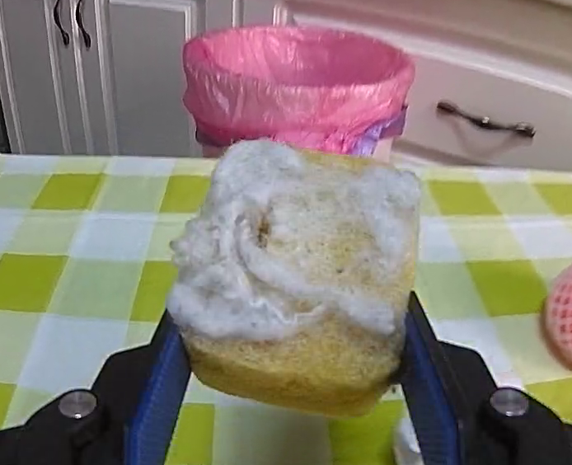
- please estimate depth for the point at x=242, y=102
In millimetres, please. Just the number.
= 438
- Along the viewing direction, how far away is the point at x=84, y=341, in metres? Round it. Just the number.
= 0.28
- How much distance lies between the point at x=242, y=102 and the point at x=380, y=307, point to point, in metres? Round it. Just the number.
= 0.36
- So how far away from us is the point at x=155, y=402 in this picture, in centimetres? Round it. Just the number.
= 9
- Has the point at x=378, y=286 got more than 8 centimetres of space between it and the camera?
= Yep.
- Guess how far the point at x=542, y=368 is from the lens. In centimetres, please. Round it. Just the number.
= 27
